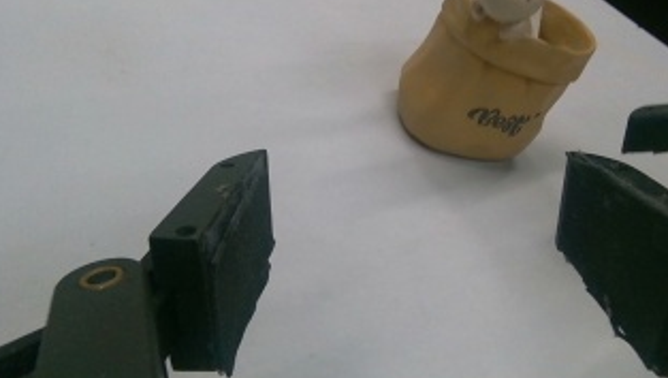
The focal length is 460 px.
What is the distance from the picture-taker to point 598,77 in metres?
0.40

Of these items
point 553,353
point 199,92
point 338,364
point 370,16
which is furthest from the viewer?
point 370,16

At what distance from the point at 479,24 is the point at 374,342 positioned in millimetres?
144

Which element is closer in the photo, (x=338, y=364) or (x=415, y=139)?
(x=338, y=364)

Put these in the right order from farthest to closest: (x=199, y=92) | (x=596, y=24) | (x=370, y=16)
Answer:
1. (x=596, y=24)
2. (x=370, y=16)
3. (x=199, y=92)

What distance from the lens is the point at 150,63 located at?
0.766 feet

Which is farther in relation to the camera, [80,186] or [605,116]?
[605,116]

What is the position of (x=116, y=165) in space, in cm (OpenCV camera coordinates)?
(-8.4, -0.9, 18.5)

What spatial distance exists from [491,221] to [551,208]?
0.05 metres

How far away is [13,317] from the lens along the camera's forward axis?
0.14 meters

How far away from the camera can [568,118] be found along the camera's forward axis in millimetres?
328

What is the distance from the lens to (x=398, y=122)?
0.26m

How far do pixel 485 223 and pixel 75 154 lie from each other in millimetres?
180

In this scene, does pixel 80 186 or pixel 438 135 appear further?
pixel 438 135

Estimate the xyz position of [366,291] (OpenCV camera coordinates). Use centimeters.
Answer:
(1.3, 3.9, 17.7)

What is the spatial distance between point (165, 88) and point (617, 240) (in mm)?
203

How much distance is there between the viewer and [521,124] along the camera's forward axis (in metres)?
0.23

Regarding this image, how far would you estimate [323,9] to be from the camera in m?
0.33

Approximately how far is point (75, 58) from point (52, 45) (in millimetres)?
13

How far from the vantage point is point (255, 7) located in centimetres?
30.2

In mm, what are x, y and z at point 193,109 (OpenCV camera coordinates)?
(-65, -37, 219)

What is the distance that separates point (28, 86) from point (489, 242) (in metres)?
0.21

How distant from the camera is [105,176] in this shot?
18.0cm
